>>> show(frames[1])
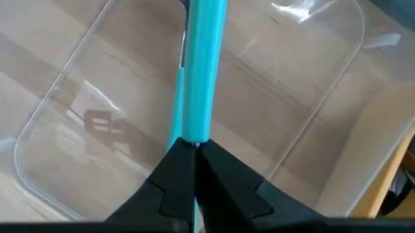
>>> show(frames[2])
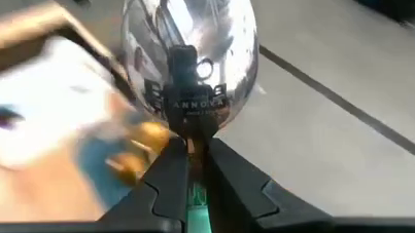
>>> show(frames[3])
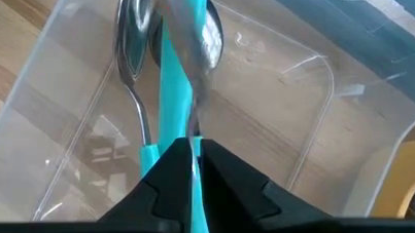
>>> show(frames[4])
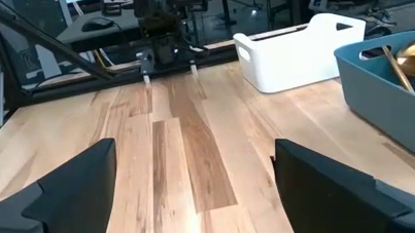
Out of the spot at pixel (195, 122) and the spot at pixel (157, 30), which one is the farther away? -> the spot at pixel (157, 30)
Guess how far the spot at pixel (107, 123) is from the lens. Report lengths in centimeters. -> 57.4 cm
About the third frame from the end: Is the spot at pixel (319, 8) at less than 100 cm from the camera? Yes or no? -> no
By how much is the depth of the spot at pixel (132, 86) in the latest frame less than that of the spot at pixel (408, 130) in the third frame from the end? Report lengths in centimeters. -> 105.4 cm
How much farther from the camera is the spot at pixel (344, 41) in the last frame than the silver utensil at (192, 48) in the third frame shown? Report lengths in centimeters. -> 42.0 cm
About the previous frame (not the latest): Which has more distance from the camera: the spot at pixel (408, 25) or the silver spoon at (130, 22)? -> the spot at pixel (408, 25)
